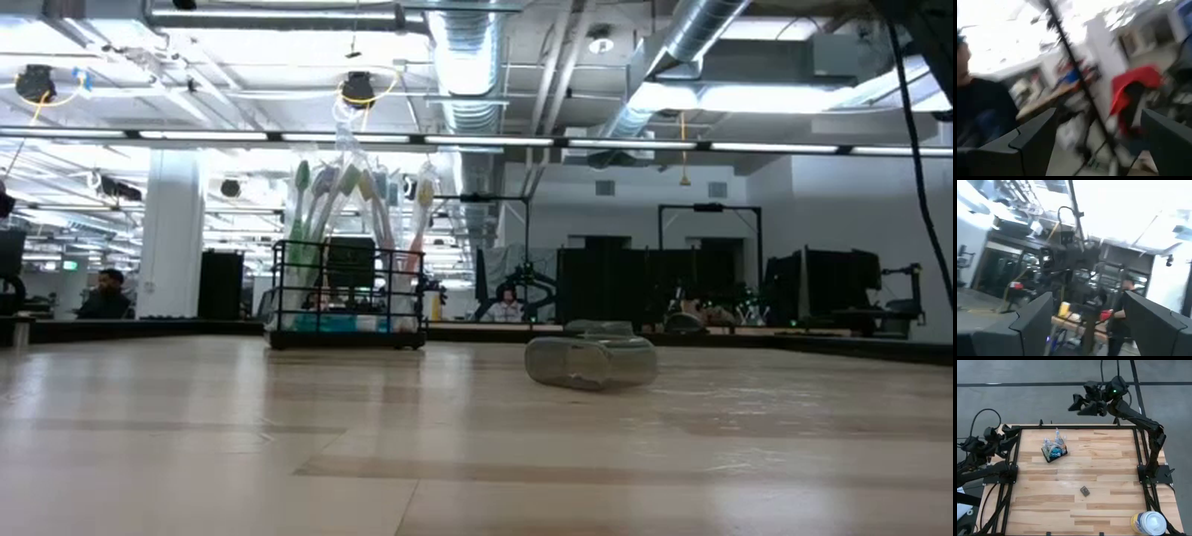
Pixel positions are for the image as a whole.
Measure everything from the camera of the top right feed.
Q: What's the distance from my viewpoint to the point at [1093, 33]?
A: Its depth is about 173.2 inches.
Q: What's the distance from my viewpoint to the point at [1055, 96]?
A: Its depth is about 136.9 inches.
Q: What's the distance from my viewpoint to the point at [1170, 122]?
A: Its depth is about 3.2 inches.
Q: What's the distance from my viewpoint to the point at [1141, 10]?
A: Its depth is about 182.4 inches.
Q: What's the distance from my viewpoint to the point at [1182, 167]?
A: Its depth is about 2.6 inches.
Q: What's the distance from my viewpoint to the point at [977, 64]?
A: Its depth is about 161.1 inches.
